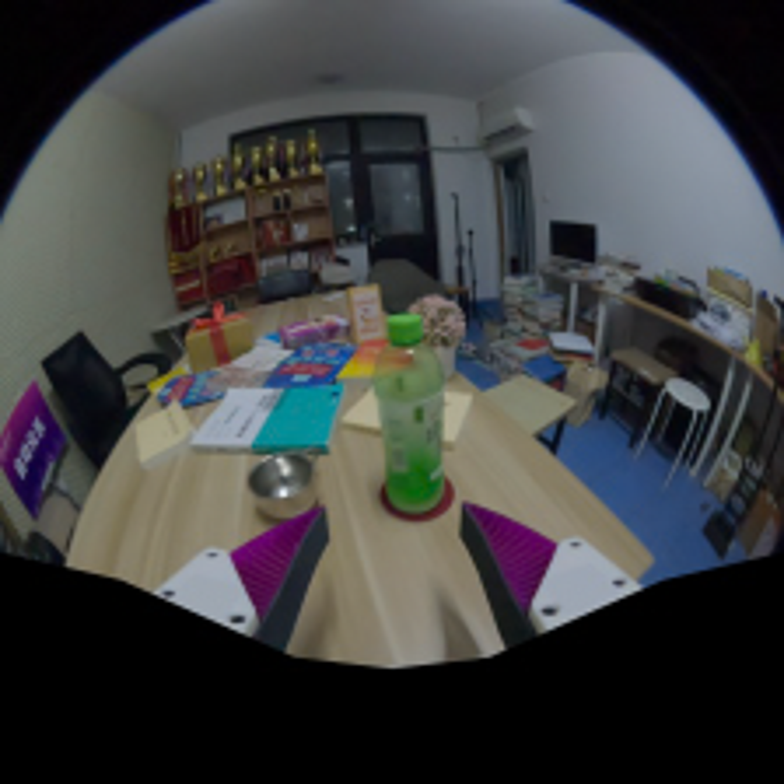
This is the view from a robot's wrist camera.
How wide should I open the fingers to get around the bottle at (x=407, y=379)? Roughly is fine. 5 centimeters.
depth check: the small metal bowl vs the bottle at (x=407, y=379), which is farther The small metal bowl.
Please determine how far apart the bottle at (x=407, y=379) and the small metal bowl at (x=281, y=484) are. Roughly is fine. 21 centimeters.
